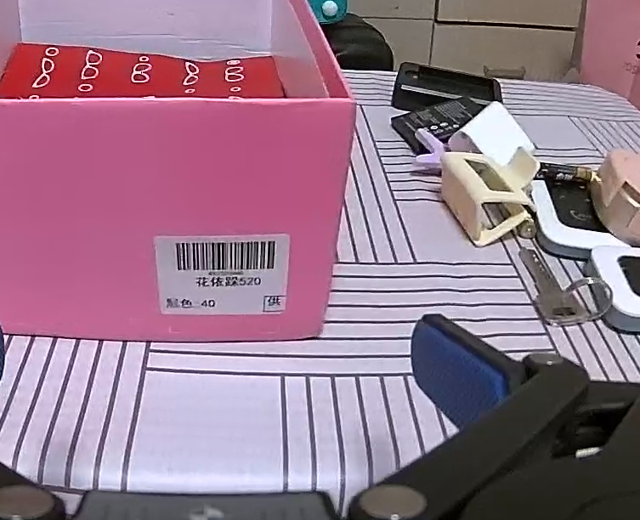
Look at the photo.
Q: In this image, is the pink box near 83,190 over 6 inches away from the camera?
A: yes
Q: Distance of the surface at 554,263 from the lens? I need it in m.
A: ~0.339 metres
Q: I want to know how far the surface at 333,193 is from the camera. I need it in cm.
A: ~23.0 centimetres
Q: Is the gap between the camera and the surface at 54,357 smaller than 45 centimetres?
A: yes
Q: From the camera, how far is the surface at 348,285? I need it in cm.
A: ~31.2 centimetres
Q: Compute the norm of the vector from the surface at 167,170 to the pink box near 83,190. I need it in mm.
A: ~32 millimetres
